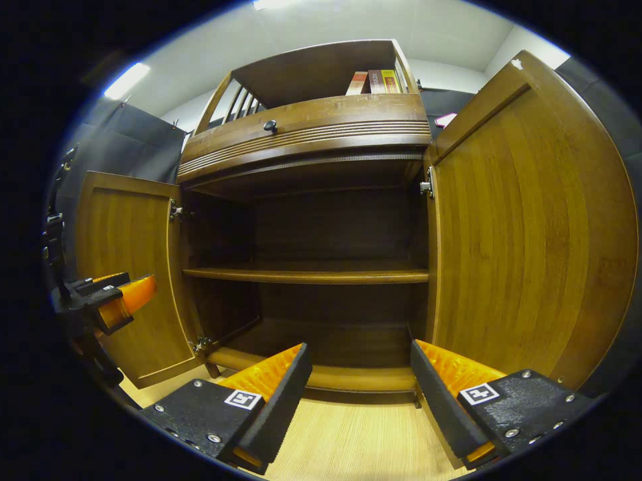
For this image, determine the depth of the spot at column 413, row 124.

29.9 cm.

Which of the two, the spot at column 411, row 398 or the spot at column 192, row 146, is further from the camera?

The spot at column 192, row 146 lies farther out.

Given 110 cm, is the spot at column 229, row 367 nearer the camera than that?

Yes

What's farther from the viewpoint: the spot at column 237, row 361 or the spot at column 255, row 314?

The spot at column 255, row 314 is further away.

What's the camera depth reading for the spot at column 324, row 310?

About 75.0 cm from the camera.

